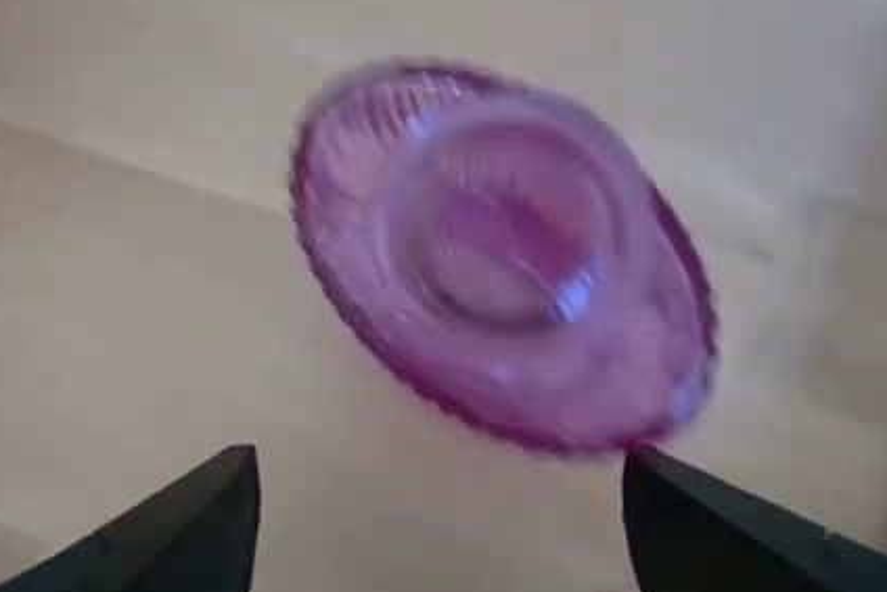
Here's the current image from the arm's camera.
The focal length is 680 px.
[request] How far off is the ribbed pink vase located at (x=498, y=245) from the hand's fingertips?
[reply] About 1.6 in from the ribbed pink vase located at (x=498, y=245).
